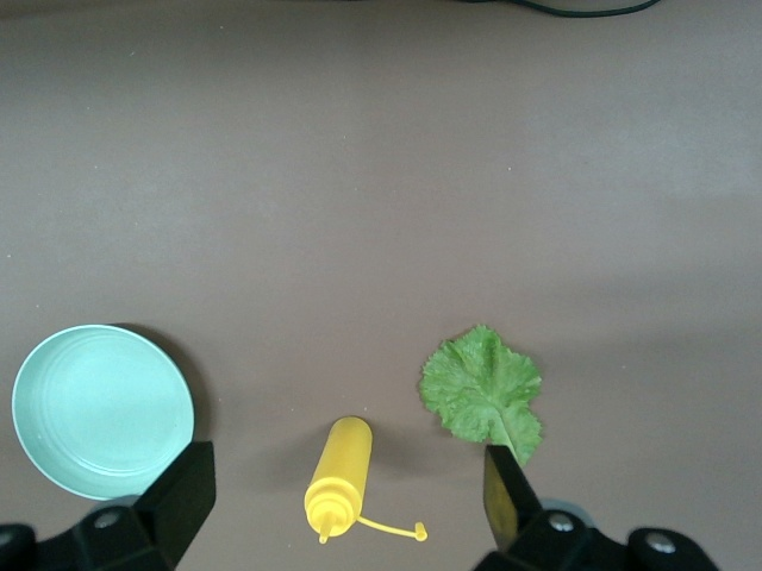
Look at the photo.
You point straight at the yellow bottle near 335,494 after moving 0.026 m to the left and 0.127 m down.
To be level with the yellow bottle near 335,494, the gripper must still advance 0.188 m.
Measured sideways from the fingers, the position of the lettuce leaf near 480,386 is 0.116 m to the right.
